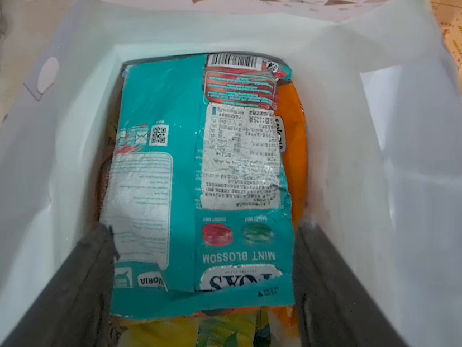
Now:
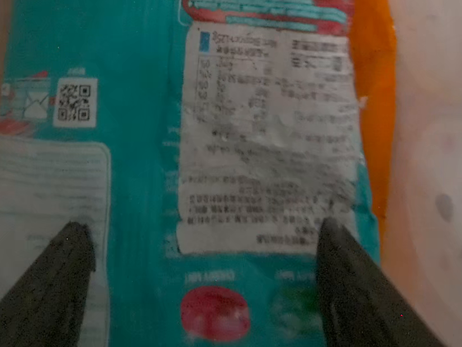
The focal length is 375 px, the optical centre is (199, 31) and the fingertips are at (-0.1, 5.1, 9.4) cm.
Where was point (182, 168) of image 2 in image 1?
[203, 169]
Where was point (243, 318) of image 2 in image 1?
[229, 236]
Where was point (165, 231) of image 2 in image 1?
[195, 197]
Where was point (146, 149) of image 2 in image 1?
[188, 159]
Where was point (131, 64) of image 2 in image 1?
[183, 119]
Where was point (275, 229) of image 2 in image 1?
[244, 200]
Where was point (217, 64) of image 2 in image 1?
[219, 121]
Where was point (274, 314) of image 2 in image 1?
[243, 235]
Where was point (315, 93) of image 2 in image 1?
[259, 133]
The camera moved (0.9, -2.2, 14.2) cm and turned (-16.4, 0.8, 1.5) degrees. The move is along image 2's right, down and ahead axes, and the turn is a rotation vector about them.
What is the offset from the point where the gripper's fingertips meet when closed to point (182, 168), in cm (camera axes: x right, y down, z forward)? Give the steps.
Same point in image 1: (203, 169)
Lens distortion: small, but non-square pixels can throw off triangulation
Depth ≈ 9.4 cm
Right of the camera ≈ -0.4 cm
Down from the camera ≈ 3.2 cm
Offset = (right, down, depth) − fingertips = (-0.4, 3.2, 9.4) − (-0.1, 5.1, 9.4) = (-0.3, -1.9, 0.0) cm
If I closed now, would that point be between the fingertips? maybe
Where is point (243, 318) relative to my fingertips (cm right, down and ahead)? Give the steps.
Same point in image 1: (229, 236)
Lens distortion: small
With the camera's turn undone = (229, 236) rotated by (16.4, -0.8, -1.5) degrees = (224, 112)
Shift in y = 112 − 318 = -206 px
Pixels from centre = 112 − 31 = 81 px
Depth = (focal length × move down − pixels from centre × move ahead) ÷ shift = (375 × (-2.2) − 81 × 14.2) ÷ (-206) = (-825 − 1150.2) ÷ (-206) = -1975.2 ÷ (-206) = 9.6 cm
Right of the camera ≈ 1.1 cm
Down from the camera ≈ 6.9 cm
Offset = (right, down, depth) − fingertips = (1.1, 6.9, 9.6) − (-0.1, 5.1, 9.4) = (1.2, 1.8, 0.2) cm
If I closed now, would that point be between the fingertips? maybe
